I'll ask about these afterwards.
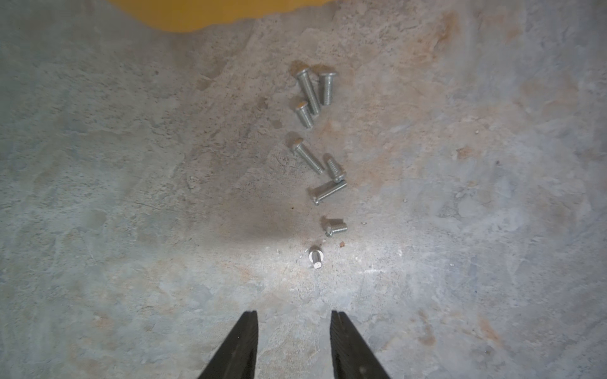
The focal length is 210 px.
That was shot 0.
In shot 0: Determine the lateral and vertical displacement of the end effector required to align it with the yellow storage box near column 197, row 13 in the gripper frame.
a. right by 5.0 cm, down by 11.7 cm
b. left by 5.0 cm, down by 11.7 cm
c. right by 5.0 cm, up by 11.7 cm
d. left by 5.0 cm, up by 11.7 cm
d.
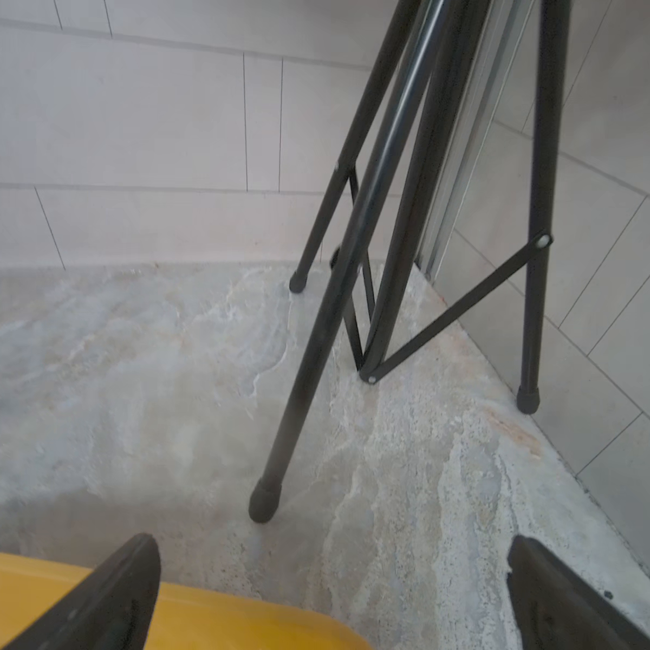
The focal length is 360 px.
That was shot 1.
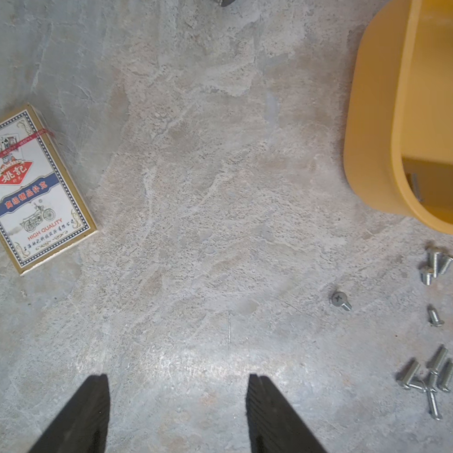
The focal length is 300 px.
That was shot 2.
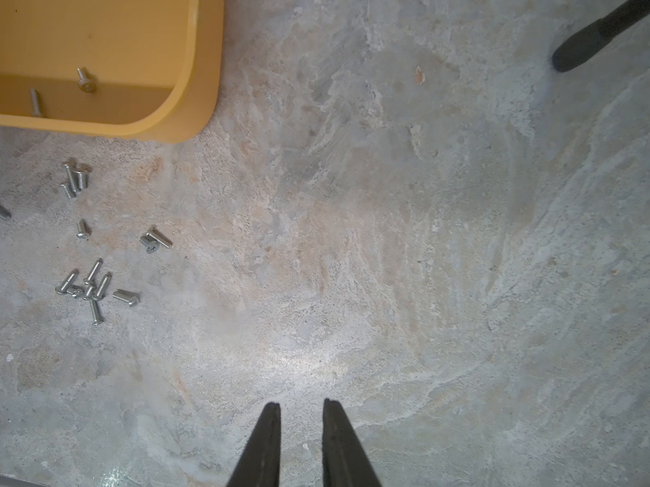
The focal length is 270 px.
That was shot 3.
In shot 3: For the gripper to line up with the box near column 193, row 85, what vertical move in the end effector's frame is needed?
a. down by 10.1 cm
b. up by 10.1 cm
b.
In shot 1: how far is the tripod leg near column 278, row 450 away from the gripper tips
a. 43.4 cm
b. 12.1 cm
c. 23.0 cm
b.
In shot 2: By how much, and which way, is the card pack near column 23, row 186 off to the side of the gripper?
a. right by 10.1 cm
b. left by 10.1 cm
b.
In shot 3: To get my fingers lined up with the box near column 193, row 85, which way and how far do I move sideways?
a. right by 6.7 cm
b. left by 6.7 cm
b.
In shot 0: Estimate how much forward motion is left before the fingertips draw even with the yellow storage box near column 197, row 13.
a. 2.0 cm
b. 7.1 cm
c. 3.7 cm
b.
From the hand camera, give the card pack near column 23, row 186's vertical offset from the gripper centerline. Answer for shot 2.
Up by 1.5 cm
